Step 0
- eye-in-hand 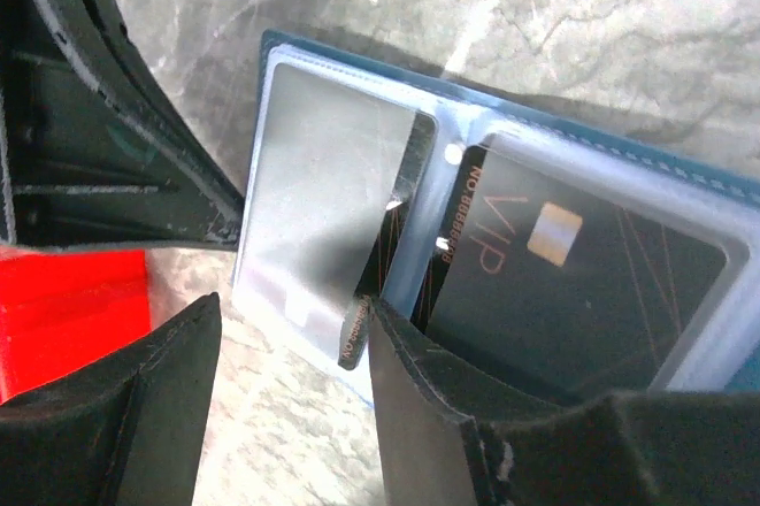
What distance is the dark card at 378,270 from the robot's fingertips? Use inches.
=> 1.1
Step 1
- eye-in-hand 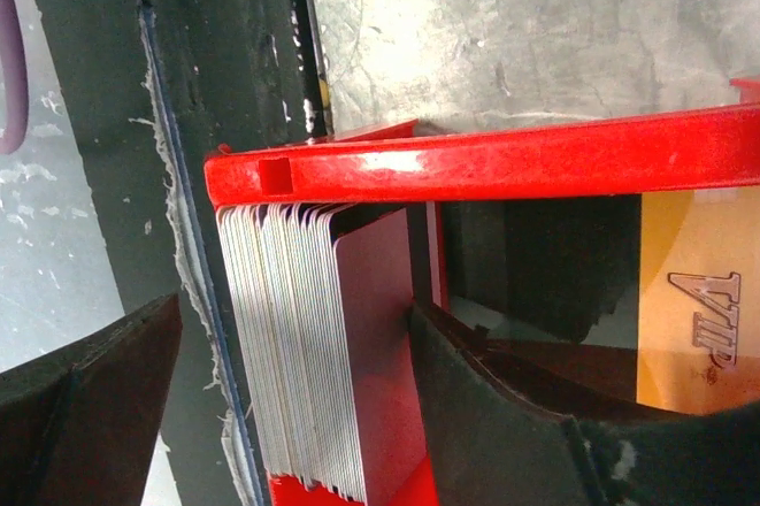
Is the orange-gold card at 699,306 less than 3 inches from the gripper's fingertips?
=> No
